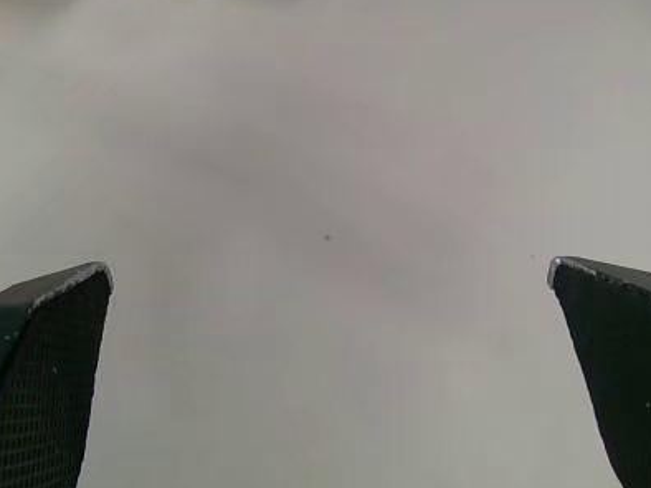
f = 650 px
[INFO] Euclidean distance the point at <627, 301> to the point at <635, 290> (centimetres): 0.2
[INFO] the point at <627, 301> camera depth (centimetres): 8.5
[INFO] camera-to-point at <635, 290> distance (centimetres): 8.4
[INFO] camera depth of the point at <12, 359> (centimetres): 6.5
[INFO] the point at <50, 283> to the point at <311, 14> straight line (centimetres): 24.6
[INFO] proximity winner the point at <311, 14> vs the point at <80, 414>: point at <80, 414>
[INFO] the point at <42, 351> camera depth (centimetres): 7.2
